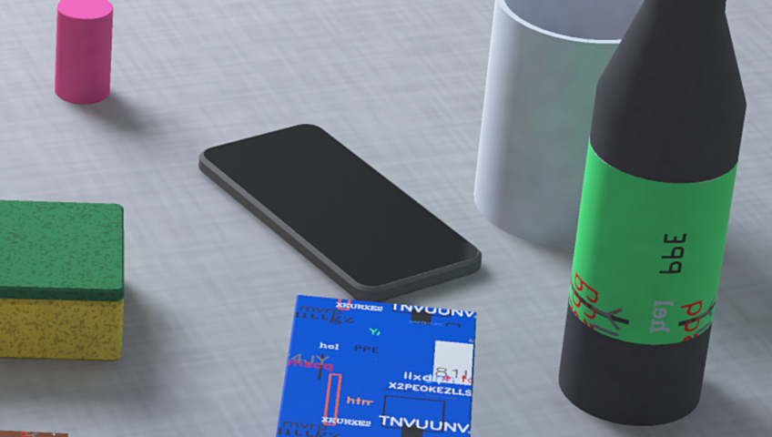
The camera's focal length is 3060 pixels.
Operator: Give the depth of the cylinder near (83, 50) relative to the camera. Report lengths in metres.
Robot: Roughly 1.45 m from the viewpoint.
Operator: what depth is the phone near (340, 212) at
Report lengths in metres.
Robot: Approximately 1.37 m.
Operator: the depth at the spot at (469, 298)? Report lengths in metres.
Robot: Close to 1.34 m.
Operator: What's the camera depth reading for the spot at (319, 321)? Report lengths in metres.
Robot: About 1.18 m from the camera.
